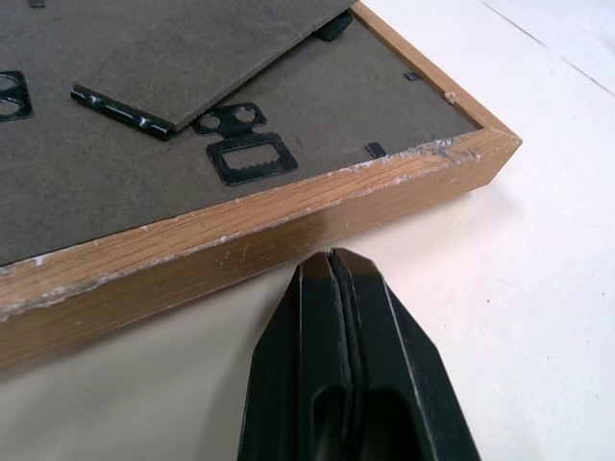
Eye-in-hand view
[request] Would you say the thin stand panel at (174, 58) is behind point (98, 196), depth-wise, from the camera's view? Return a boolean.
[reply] true
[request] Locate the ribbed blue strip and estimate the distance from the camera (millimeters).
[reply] I can't spot any ribbed blue strip.
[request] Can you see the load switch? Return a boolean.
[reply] false
